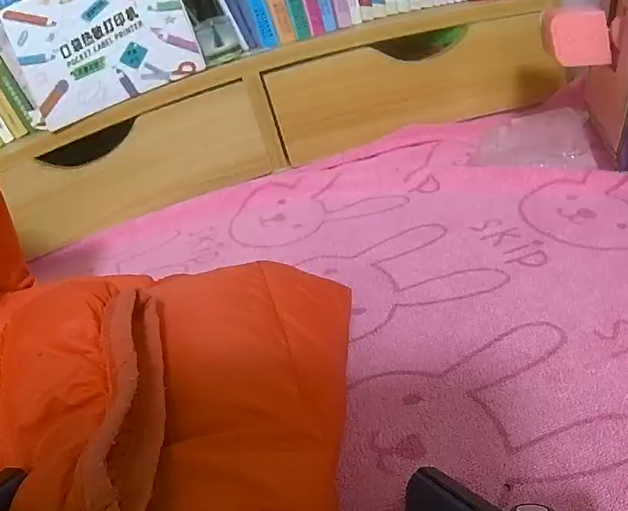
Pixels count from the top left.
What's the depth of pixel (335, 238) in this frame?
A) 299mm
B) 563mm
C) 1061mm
A) 299mm
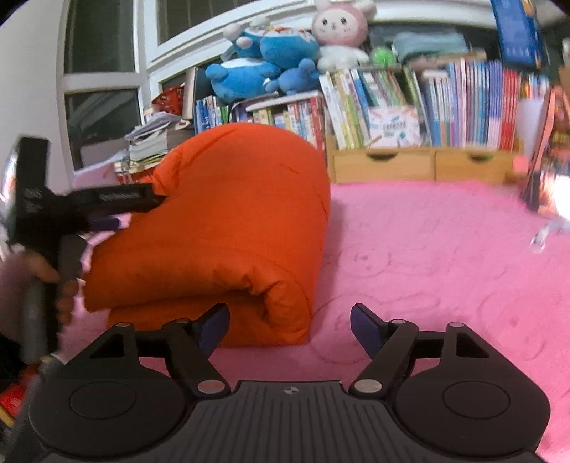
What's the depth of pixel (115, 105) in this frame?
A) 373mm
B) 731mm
B) 731mm
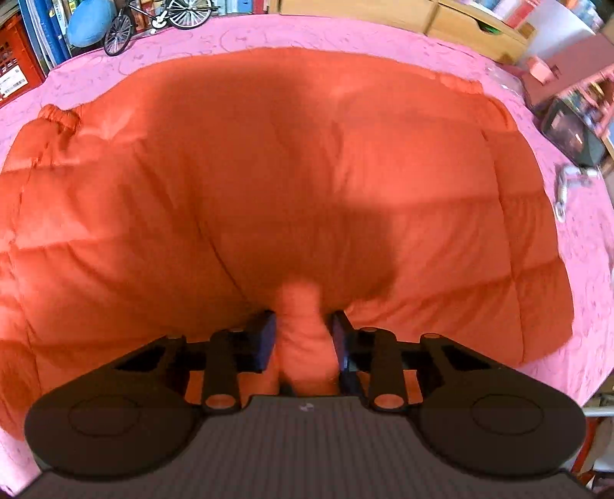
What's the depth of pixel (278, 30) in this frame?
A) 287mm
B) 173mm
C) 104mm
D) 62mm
A) 287mm
